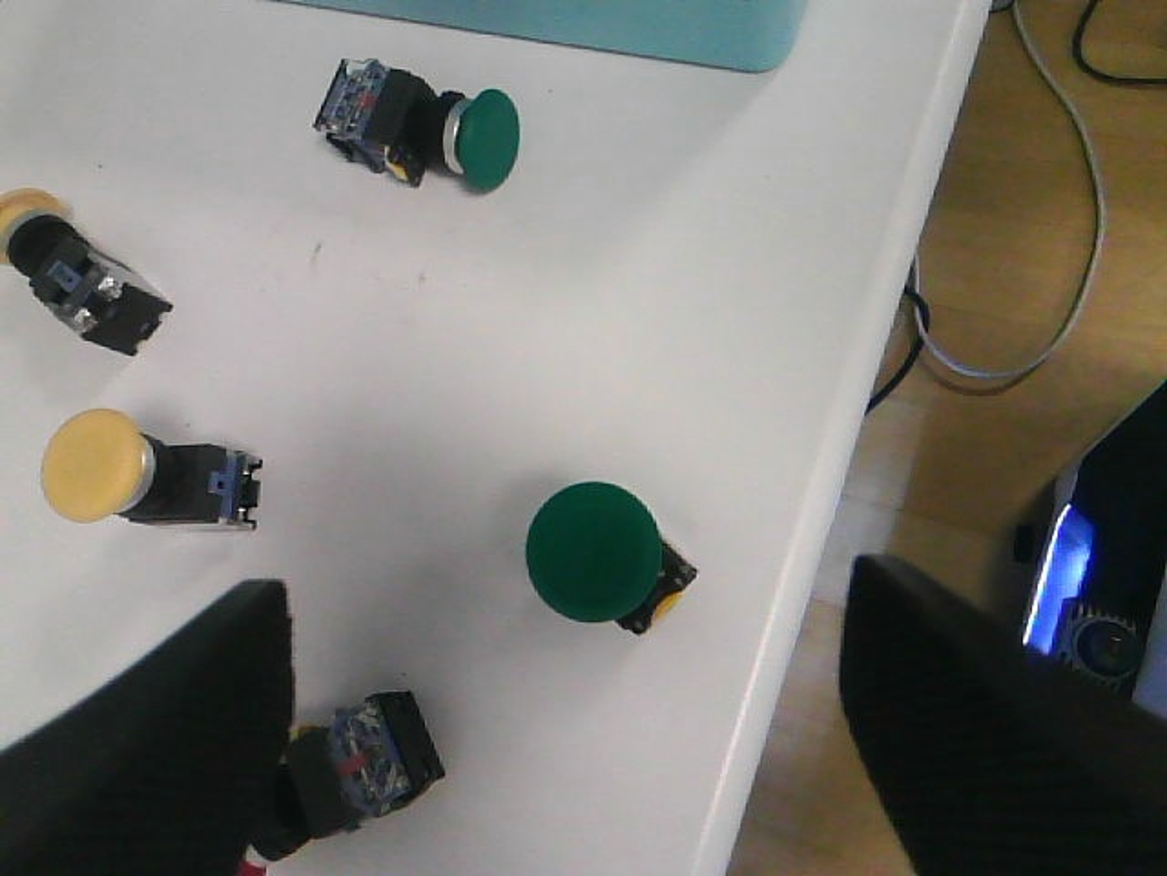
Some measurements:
Tell me the distance from the viewpoint to the green-capped button. (in m) Roughly 0.242 m
To grasp the green-capped button, what opening width is needed? (in m) Roughly 0.038 m
